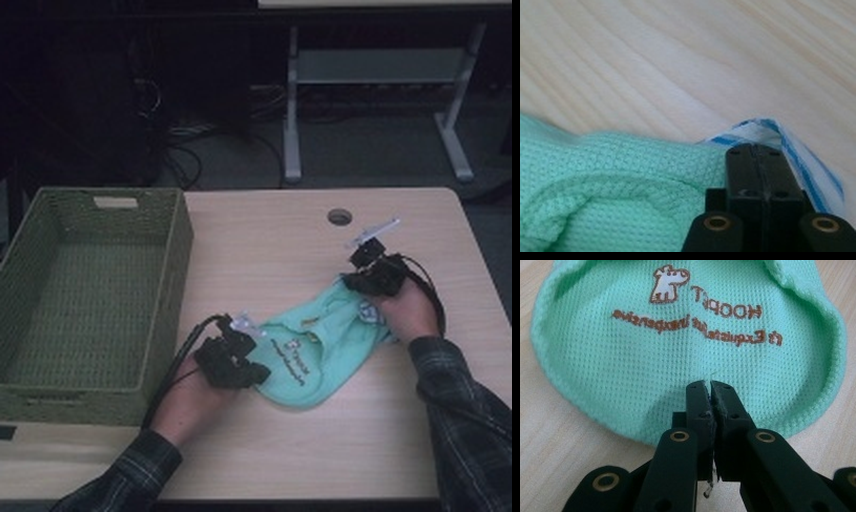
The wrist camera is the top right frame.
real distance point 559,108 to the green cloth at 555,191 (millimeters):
50
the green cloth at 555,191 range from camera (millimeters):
98
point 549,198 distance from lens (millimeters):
97
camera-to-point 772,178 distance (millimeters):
82
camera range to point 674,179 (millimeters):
104
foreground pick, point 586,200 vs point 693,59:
point 586,200
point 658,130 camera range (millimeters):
133
